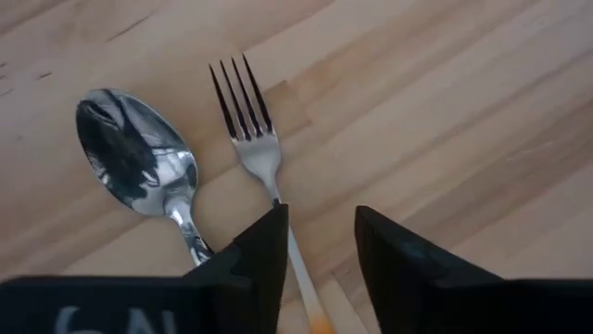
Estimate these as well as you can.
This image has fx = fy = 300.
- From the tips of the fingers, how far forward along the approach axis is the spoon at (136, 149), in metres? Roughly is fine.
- 0.03 m
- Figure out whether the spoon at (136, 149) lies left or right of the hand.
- left
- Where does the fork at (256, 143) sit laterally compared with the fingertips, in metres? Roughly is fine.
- 0.03 m left
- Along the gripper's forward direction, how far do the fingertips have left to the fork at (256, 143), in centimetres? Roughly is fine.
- 5 cm
